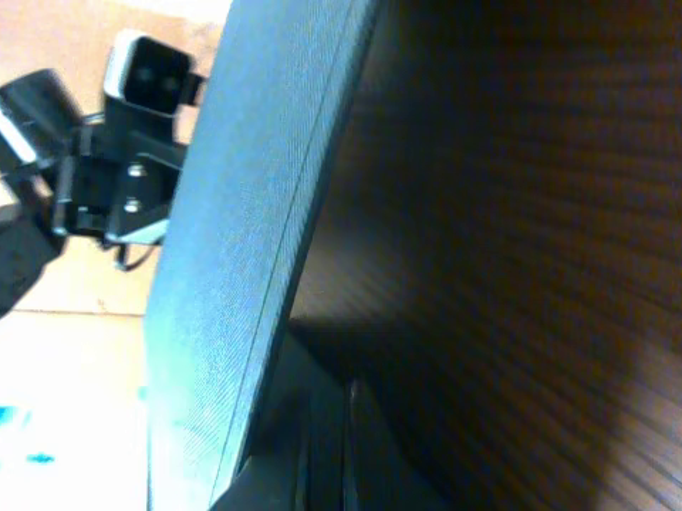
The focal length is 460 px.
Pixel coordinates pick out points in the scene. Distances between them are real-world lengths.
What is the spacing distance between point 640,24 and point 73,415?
3.800 ft

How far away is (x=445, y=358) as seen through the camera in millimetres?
142

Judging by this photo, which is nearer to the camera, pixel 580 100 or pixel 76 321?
pixel 580 100

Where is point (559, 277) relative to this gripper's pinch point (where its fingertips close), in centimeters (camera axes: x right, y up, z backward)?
(5.6, 3.0, -1.2)

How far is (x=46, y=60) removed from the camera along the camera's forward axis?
29.64 inches

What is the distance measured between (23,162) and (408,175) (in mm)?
285

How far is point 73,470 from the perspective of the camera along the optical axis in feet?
3.28

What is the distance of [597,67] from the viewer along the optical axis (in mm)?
98

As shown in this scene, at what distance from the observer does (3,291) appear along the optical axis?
31.1 centimetres

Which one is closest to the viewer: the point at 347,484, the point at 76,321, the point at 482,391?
the point at 347,484

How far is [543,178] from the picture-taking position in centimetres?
11.0

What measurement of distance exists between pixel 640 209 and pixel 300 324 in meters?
0.19

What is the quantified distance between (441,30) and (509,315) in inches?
3.48

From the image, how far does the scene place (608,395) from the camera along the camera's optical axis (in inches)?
3.78

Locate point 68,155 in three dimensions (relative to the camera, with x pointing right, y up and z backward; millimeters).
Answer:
(-158, 58, -254)

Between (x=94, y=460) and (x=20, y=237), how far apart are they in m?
0.93

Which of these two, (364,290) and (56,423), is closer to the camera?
(364,290)

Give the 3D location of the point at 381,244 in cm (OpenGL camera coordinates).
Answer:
(1.5, 0.4, -17.7)

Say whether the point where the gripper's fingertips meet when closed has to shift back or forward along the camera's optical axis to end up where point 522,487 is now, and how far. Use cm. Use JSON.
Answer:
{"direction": "forward", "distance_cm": 2.1}

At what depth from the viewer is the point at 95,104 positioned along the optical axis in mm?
804

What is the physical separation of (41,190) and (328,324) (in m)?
0.26

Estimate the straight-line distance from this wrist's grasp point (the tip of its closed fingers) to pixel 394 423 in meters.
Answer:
0.08

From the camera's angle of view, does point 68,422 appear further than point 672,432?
Yes

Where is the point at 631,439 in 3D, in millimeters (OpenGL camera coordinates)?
(55, -35, -92)

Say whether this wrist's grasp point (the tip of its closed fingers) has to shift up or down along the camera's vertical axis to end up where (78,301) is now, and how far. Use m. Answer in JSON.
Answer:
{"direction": "down", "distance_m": 0.060}

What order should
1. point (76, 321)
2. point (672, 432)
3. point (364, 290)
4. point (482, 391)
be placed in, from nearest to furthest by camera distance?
point (672, 432) < point (482, 391) < point (364, 290) < point (76, 321)

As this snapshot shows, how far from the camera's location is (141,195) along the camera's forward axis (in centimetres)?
25.8
